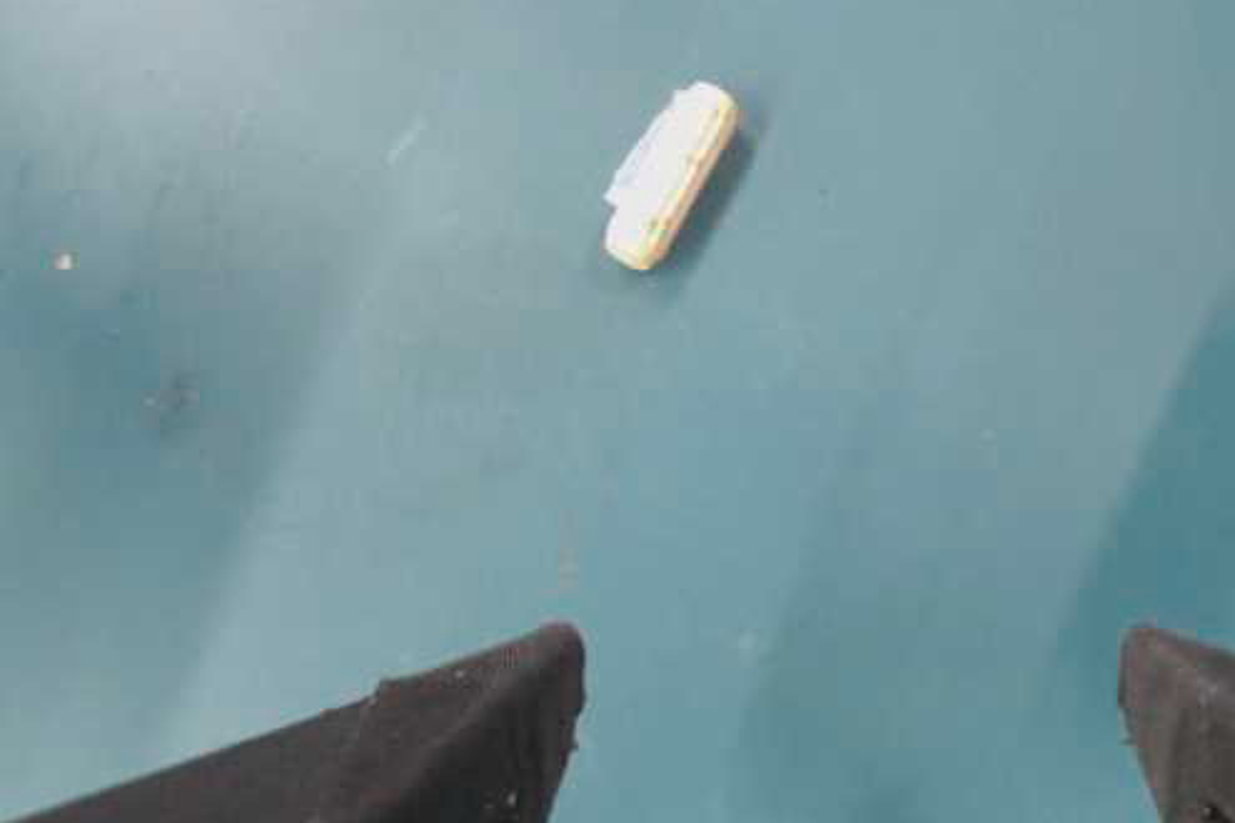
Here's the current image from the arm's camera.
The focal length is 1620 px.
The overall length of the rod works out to 2.5 cm.
